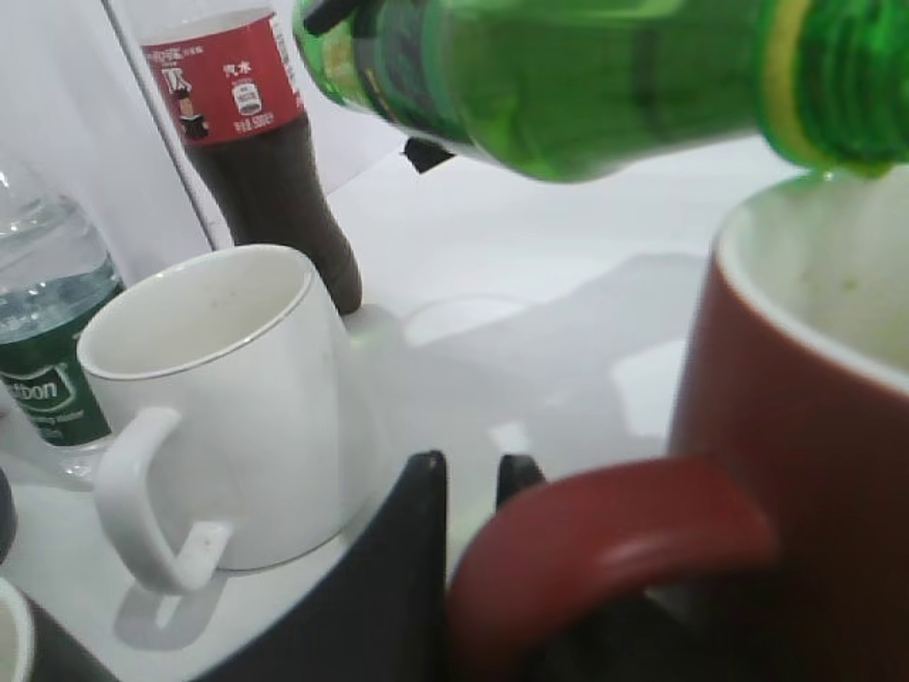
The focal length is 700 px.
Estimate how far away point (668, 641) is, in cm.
6.7
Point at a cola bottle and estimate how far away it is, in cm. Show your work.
Location: (222, 70)
Opposite edges: (200, 175), (310, 129)
Size in pixels = √((310 − 200)² + (175 − 129)²) = 119 px
Real size ≈ 5.7 cm
Depth = focal length × real size / size in pixels = 700 × 5.7 / 119 = 33.5 cm
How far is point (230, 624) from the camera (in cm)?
22.9
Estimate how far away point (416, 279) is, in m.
0.407
